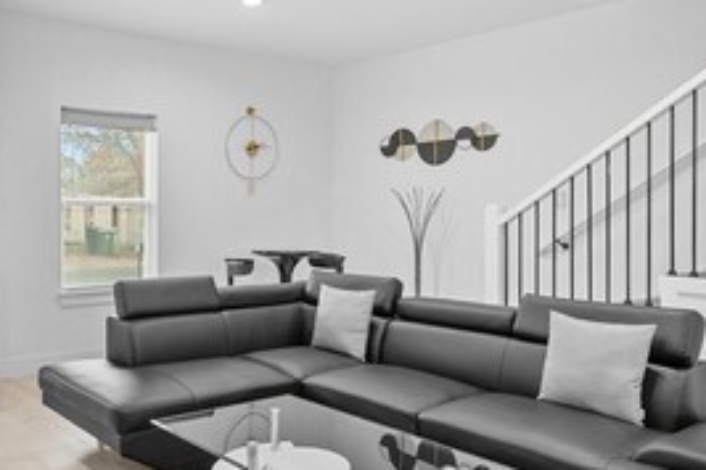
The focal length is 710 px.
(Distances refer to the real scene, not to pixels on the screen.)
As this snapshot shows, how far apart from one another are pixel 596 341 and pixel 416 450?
1.02 meters

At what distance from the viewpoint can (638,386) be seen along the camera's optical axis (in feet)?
10.7

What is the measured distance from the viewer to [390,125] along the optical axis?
23.2ft

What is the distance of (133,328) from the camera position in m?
3.75

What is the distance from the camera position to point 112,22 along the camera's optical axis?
5353 mm

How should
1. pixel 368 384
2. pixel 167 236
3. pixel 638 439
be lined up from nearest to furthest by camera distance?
1. pixel 638 439
2. pixel 368 384
3. pixel 167 236

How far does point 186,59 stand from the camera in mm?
6130

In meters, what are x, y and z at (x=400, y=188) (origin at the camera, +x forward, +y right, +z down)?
(6.97, 0.37, -0.44)

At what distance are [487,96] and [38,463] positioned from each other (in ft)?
15.4

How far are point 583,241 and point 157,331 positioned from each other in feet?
11.0

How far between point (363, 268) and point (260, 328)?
9.77 feet

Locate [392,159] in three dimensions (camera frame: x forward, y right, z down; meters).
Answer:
(7.02, 0.30, -0.72)

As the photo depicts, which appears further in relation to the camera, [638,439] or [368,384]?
[368,384]

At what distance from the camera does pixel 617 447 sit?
289 cm

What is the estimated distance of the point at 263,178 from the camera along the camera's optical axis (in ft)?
22.5

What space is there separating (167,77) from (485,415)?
13.5ft

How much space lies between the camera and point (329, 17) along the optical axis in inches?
221

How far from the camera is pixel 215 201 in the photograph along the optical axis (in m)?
6.43

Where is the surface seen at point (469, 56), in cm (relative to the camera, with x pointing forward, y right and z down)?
(652, 93, -155)

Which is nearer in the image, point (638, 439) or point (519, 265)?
point (638, 439)

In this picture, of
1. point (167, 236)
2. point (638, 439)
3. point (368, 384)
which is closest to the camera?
point (638, 439)

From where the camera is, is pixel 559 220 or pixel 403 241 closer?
pixel 559 220

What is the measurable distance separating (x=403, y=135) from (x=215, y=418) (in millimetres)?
4462
